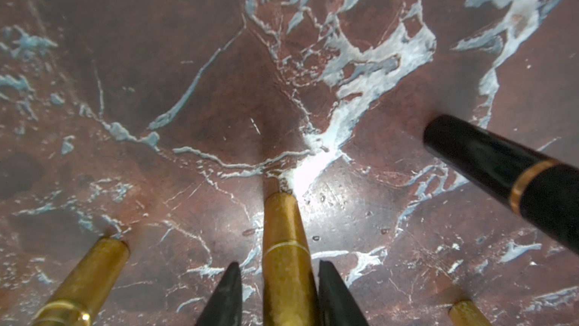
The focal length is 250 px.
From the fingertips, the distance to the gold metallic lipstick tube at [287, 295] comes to 17 mm.
